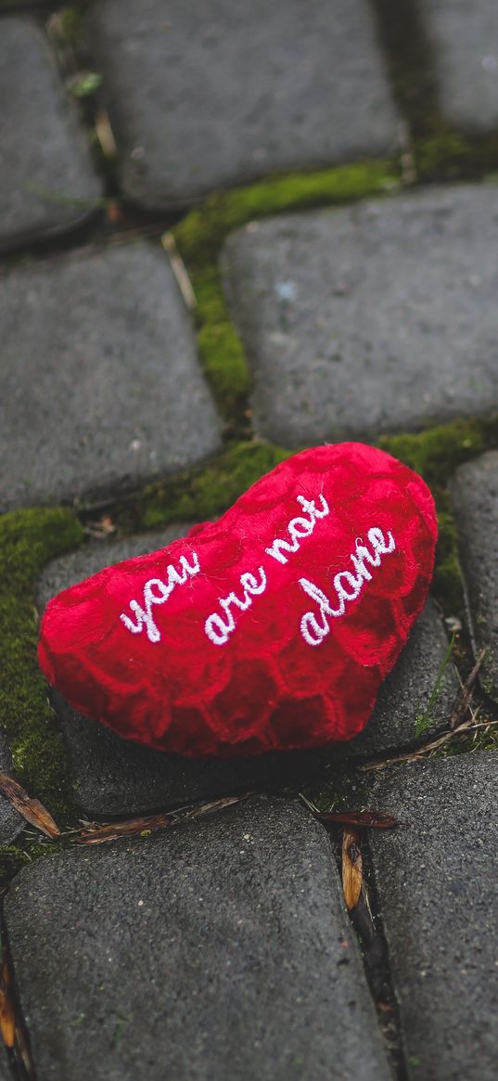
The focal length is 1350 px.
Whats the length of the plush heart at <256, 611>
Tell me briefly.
It comes to about 9.5 centimetres.
